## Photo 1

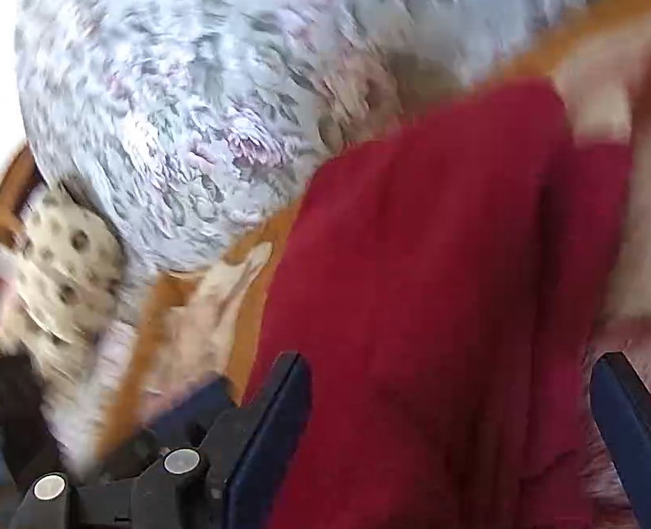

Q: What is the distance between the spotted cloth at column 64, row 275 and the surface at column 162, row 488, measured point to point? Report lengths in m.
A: 0.84 metres.
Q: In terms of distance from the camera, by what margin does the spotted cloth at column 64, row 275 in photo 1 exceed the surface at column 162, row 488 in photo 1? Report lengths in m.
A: 0.71 metres.
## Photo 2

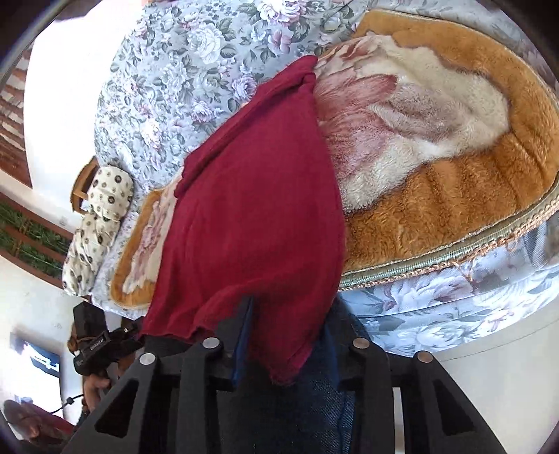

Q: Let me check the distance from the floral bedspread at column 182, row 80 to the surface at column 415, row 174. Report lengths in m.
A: 0.67 metres.
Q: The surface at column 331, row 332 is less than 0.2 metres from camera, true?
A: Yes.
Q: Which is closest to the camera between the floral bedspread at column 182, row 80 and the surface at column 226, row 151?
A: The surface at column 226, row 151.
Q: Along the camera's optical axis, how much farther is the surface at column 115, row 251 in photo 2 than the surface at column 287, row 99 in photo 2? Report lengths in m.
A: 0.42 metres.
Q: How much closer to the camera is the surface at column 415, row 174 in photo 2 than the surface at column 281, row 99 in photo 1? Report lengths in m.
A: 0.32 metres.
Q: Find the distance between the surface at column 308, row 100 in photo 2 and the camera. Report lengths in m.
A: 0.20 metres.
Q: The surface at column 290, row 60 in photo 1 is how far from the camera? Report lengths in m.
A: 0.40 metres.
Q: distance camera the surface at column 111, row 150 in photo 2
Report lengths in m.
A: 0.67 metres.
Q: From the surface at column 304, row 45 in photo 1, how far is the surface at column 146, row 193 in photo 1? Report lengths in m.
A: 0.43 metres.
